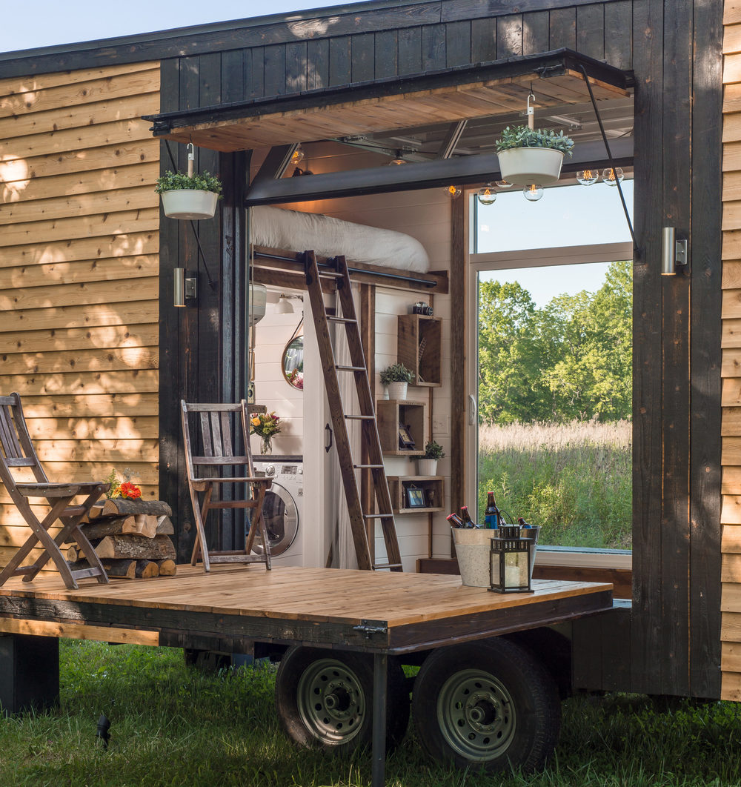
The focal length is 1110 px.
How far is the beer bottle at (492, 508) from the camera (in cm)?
493.8
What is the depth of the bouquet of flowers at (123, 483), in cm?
569.9
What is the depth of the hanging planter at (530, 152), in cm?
484.8
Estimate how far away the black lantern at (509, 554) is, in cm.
472.7
